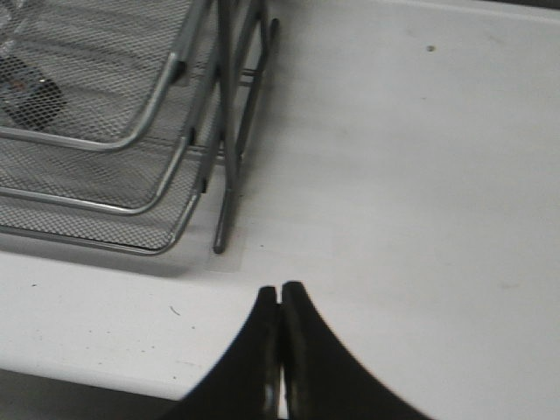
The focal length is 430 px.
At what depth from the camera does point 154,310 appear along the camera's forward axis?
345 millimetres

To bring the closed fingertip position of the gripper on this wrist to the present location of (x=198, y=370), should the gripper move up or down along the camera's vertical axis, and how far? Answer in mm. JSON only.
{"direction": "down", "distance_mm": 96}

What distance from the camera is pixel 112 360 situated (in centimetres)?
32.7

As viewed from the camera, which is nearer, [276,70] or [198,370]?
[198,370]

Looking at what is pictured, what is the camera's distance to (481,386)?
0.323 meters

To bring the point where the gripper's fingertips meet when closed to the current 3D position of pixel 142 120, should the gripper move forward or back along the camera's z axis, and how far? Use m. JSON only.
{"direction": "forward", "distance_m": 0.105}

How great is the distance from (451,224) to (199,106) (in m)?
0.245

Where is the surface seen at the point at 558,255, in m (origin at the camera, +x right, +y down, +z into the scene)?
(0.241, 0.047, 0.372)

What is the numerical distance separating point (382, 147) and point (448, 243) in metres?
0.110

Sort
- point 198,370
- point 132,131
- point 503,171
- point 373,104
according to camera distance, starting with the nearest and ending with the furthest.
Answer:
1. point 132,131
2. point 198,370
3. point 503,171
4. point 373,104

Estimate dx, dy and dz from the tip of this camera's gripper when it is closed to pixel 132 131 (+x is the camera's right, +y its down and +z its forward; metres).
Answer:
(-0.078, -0.067, 0.108)

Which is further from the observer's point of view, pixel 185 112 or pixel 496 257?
pixel 496 257

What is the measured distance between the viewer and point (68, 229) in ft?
1.077

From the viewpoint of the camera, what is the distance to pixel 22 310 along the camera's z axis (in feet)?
1.123

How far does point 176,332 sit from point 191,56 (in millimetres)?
214

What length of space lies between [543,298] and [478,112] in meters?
0.192

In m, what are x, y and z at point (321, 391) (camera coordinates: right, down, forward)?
(0.007, 0.029, 0.067)

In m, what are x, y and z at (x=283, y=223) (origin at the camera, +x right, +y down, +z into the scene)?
(0.006, 0.021, 0.382)

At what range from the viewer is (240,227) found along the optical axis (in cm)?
38.0

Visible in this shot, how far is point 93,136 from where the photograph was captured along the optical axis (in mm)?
233

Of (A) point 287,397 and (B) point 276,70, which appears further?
(B) point 276,70

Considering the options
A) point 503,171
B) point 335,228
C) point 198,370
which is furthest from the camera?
point 503,171

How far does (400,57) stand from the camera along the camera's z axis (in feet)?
1.563

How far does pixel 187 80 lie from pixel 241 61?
0.517ft

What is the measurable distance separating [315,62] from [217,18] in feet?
0.743

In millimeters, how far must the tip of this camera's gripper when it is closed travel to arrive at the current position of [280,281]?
244

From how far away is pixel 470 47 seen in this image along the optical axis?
19.04 inches
